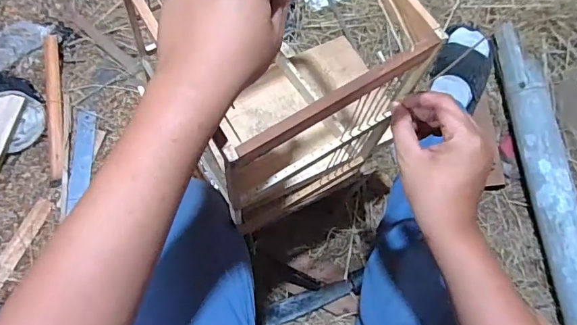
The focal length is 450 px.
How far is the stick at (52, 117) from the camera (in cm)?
94.2
